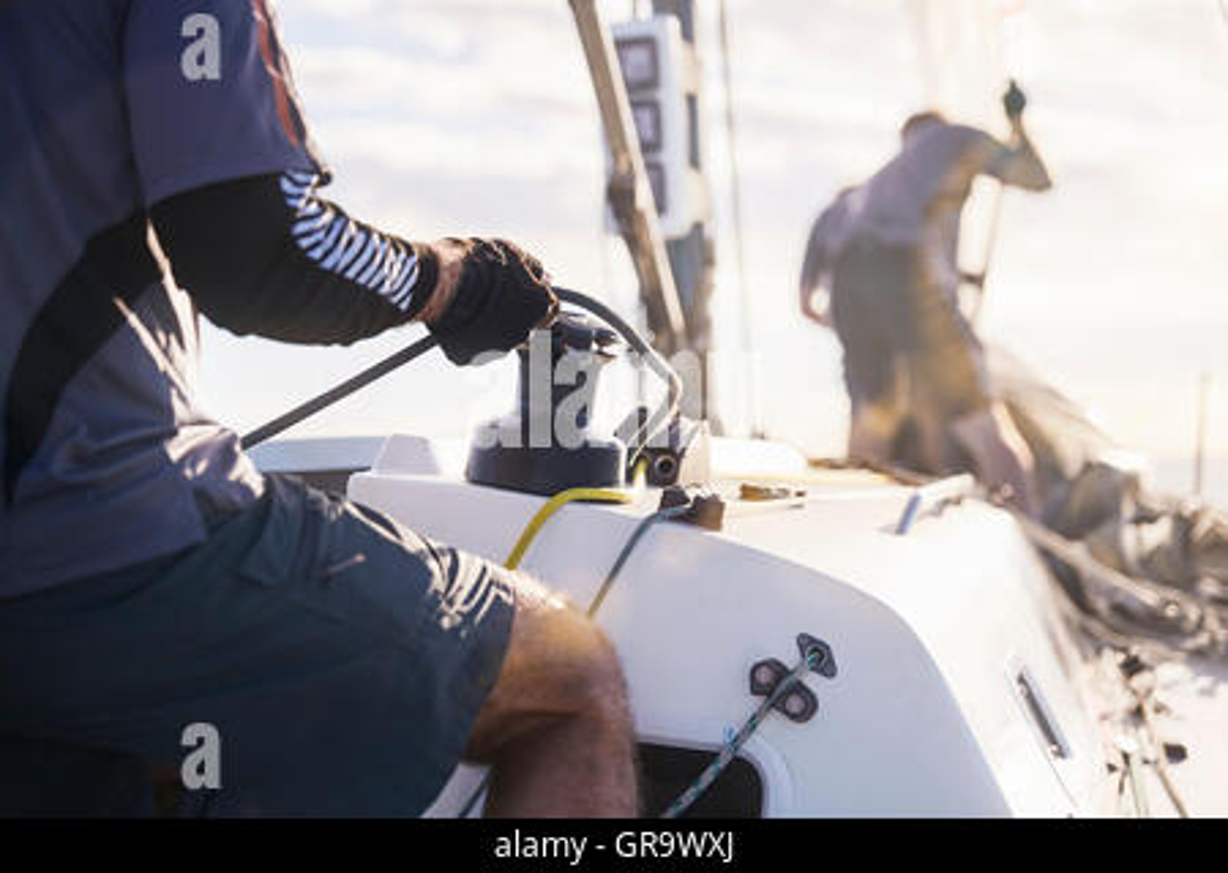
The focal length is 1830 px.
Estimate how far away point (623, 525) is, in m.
1.753
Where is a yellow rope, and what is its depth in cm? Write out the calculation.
Position in the image: (552, 508)
Endpoints: (506, 563), (629, 492)
Span in the image = sqrt((629 - 506)^2 + (563 - 492)^2) = 142 px
True span ≈ 14.1 cm
Distance from the camera = focal length * true span / span in the image = 1830 * 14.1 / 142 = 181.7 cm
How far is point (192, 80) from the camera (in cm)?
131.2
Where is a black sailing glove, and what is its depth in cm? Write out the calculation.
Position in the image: (495, 301)
Endpoints: (451, 361), (530, 255)
Span in the image = sqrt((530 - 451)^2 + (361 - 255)^2) = 132 px
True span ≈ 11.1 cm
Distance from the camera = focal length * true span / span in the image = 1830 * 11.1 / 132 = 153.9 cm
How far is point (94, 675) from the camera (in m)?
1.326
